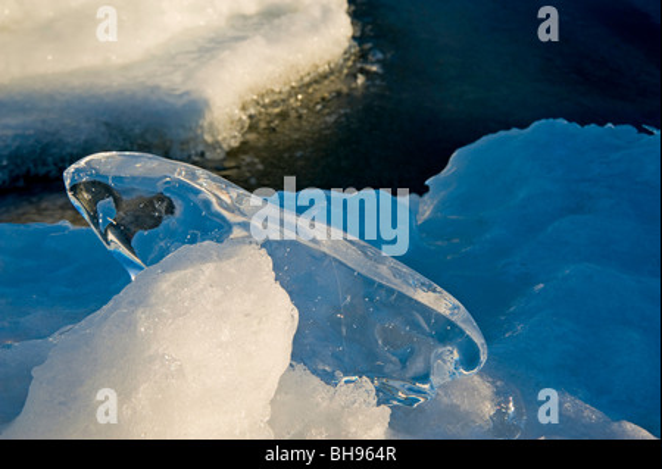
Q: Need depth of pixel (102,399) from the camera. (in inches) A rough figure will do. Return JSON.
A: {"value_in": 21}
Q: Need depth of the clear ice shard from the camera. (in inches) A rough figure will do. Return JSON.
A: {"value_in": 25}
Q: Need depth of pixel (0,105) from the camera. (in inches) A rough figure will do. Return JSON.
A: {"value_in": 36}
